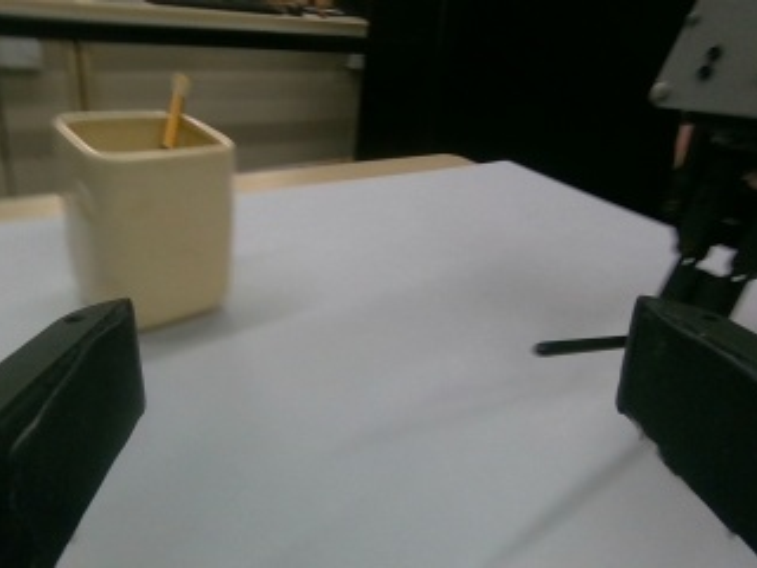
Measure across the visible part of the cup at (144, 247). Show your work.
Physical span ≈ 13.4 cm
Endpoints: (144, 112), (144, 327)
Span in the image = 327 - 112 = 215 px
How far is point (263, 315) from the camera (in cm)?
34.0
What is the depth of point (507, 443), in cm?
26.8
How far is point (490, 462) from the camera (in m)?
0.256
